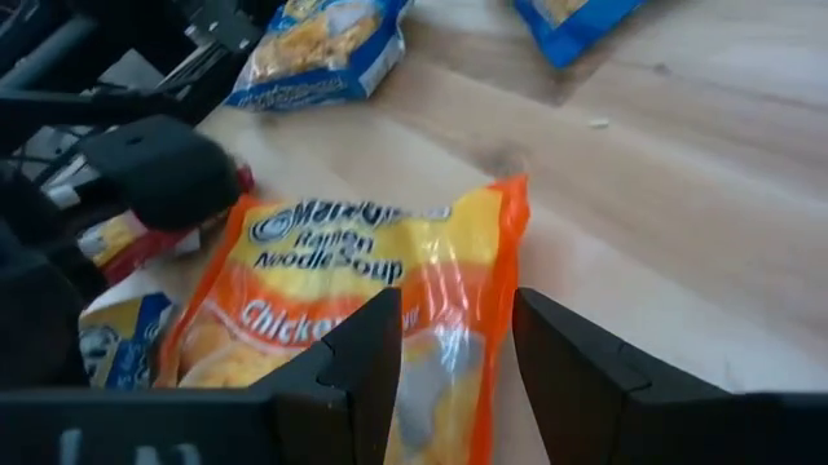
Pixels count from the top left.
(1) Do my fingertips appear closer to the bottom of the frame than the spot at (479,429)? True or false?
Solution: False.
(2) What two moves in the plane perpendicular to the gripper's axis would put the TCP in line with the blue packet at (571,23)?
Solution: The gripper should go 57 millimetres right and 79 millimetres up.
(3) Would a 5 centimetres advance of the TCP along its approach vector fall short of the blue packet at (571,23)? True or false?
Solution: True.
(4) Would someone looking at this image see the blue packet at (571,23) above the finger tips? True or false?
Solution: True.
